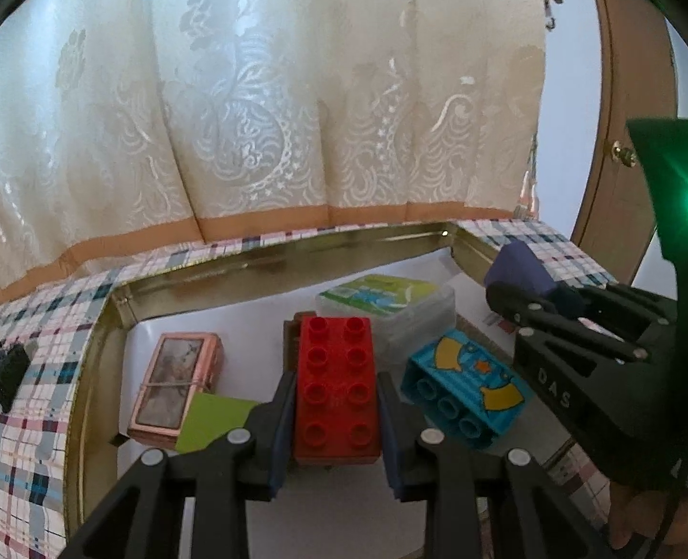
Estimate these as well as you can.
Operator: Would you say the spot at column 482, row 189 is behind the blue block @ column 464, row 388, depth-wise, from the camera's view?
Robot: yes
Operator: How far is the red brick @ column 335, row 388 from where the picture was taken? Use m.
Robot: 0.103 metres
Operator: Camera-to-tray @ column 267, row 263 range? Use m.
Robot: 0.211 metres
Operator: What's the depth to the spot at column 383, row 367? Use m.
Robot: 0.140 metres
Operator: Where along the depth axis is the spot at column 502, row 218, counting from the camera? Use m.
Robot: 0.408 metres
